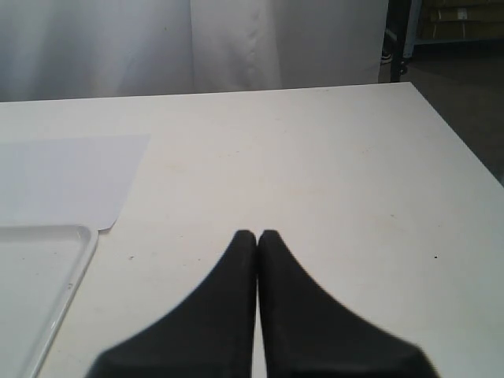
left or right from the jaws to the paper @ (61, 181): left
the paper @ (61, 181) approach depth from the fingertips: 343 mm
